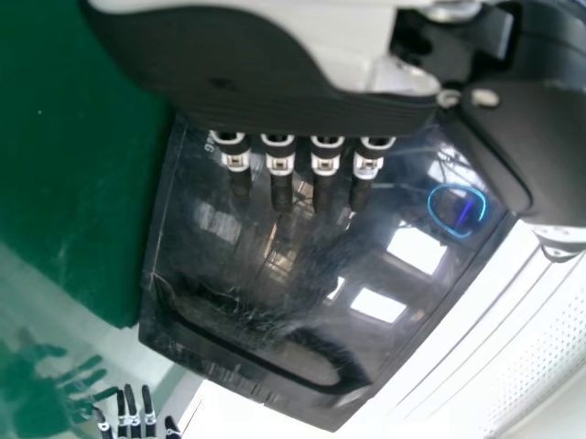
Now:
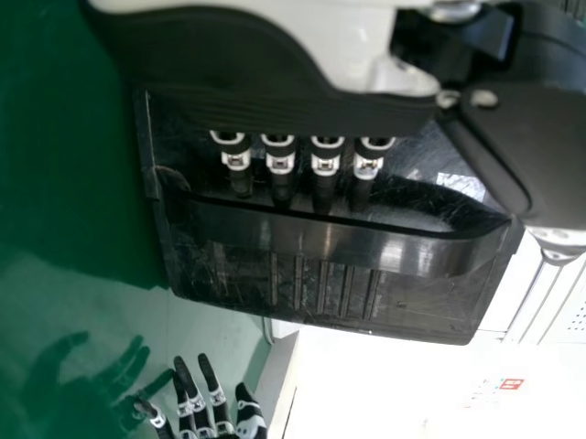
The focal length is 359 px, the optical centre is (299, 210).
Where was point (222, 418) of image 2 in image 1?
[151, 434]
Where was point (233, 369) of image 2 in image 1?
[158, 380]
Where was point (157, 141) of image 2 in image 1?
[160, 259]
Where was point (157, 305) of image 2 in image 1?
[123, 343]
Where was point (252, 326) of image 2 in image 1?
hidden
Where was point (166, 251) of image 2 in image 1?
[142, 317]
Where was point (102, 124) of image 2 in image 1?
[125, 242]
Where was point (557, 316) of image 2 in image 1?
[438, 416]
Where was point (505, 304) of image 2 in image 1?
[397, 393]
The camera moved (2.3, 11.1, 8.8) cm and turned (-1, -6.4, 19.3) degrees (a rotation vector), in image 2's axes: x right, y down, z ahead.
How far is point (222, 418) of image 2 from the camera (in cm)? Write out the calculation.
Match in image 1: (151, 434)
Lens distortion: too large to triangulate
Estimated depth ≈ 26.3 cm
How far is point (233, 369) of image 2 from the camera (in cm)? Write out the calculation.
Match in image 1: (158, 380)
Lens distortion: too large to triangulate
Estimated depth ≈ 50.6 cm
